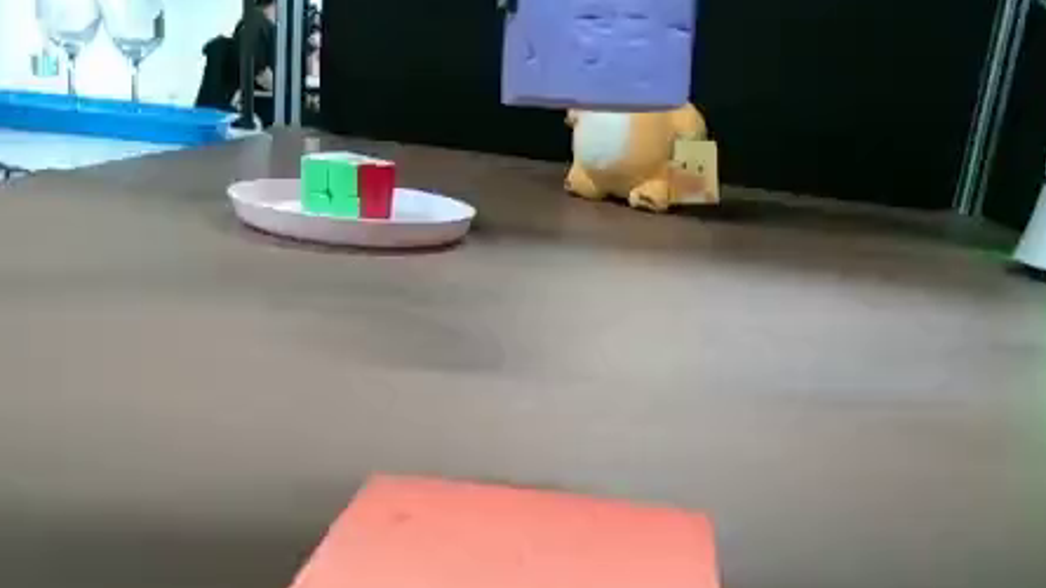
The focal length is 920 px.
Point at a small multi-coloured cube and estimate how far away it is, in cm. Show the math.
Pixel: (351, 186)
Edges: (302, 185), (393, 185)
Apparent size = 393 - 302 = 91 px
True size ≈ 6.6 cm
Distance = focal length × true size / apparent size = 920 × 6.6 / 91 = 66.7 cm
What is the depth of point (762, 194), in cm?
145.1
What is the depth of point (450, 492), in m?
0.157
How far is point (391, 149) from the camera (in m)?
1.380
